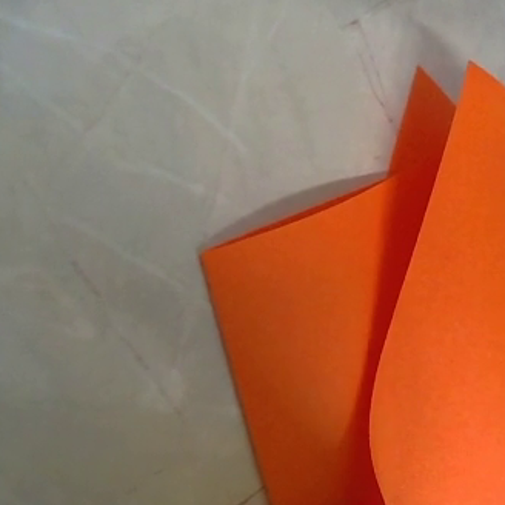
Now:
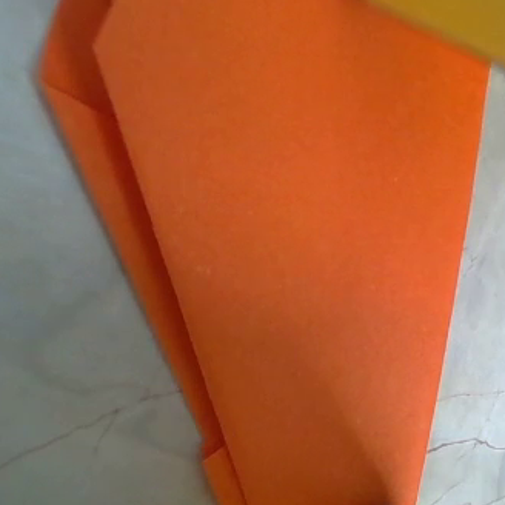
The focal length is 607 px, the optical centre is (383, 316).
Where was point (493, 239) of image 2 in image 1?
out of view
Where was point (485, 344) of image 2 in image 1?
out of view
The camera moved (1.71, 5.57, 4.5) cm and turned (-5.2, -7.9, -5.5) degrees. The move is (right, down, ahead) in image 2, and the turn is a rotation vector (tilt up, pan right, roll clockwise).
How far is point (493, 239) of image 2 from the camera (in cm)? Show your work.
In image 1: out of view, so can't triangulate
Depth by eye ≈ 9.5 cm
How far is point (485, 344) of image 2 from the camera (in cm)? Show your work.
In image 1: out of view, so can't triangulate
Depth by eye ≈ 10.2 cm
